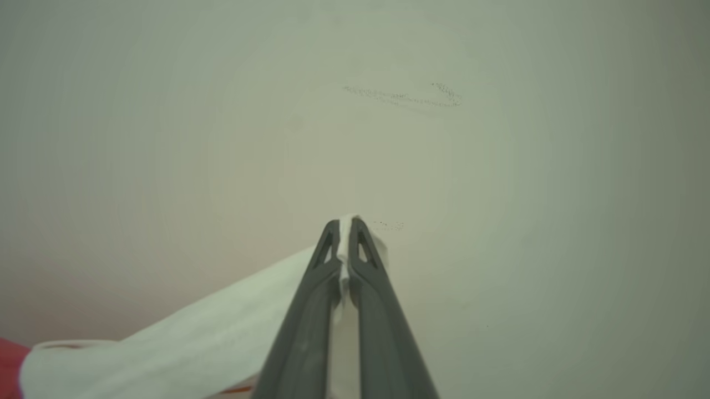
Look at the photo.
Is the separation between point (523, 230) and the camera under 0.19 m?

No.

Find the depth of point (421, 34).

258 mm.

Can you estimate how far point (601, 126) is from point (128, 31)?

496 mm.

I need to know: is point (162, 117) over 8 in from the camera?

Yes.

